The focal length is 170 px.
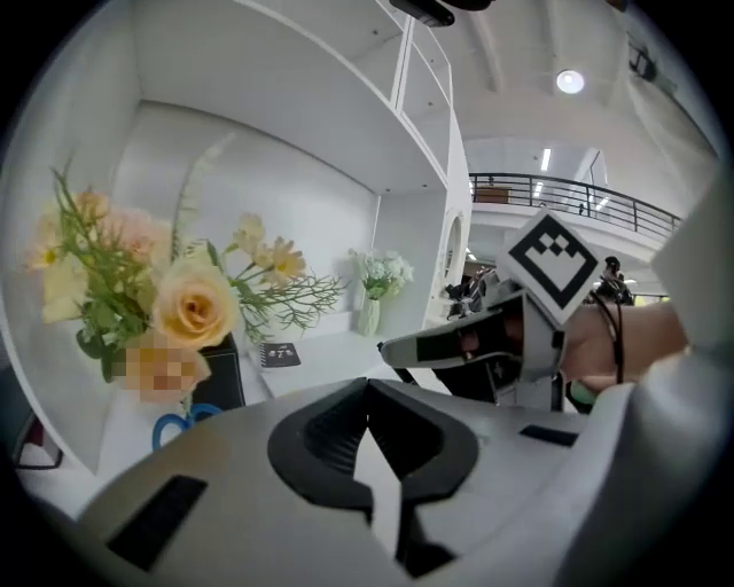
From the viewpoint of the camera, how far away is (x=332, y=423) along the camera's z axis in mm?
68

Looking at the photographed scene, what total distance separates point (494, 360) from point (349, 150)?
465 millimetres

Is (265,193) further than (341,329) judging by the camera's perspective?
No

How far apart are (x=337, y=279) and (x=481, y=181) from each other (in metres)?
4.80

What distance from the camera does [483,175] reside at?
10.763 ft

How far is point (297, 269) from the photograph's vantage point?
4.33 inches

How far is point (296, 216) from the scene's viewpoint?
386 millimetres

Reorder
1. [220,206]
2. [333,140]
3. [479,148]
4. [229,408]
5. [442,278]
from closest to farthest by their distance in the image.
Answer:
[229,408] → [220,206] → [333,140] → [442,278] → [479,148]

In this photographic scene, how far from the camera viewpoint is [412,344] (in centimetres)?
13.9

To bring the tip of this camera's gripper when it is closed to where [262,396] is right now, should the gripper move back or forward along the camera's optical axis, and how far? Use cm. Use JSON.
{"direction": "forward", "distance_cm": 13.6}

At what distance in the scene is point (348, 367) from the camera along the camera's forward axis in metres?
0.37

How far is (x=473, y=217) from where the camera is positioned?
337.4 centimetres

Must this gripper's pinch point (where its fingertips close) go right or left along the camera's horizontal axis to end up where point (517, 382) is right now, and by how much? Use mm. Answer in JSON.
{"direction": "right", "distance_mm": 105}

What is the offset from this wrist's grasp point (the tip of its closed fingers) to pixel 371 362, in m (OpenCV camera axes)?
(0.002, 0.117, 0.296)

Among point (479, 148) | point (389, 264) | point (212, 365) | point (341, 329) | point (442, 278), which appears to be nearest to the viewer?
point (212, 365)

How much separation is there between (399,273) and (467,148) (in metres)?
5.32

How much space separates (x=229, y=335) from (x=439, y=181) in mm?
567

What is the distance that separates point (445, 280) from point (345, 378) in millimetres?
1353

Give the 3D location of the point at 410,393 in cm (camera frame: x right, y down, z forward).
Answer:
(2.3, 5.3, 8.3)

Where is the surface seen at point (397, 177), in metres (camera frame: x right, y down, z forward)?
(0.084, -0.324, 0.425)

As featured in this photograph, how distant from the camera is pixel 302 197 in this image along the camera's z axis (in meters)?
0.38

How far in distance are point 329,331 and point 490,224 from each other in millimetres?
4189

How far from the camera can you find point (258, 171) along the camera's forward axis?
28.9 centimetres

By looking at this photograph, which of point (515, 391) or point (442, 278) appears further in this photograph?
point (442, 278)

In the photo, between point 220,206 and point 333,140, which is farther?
point 333,140

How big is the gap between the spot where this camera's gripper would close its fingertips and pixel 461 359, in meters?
0.06

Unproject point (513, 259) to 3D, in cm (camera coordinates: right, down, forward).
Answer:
(9.5, -2.2, 9.2)
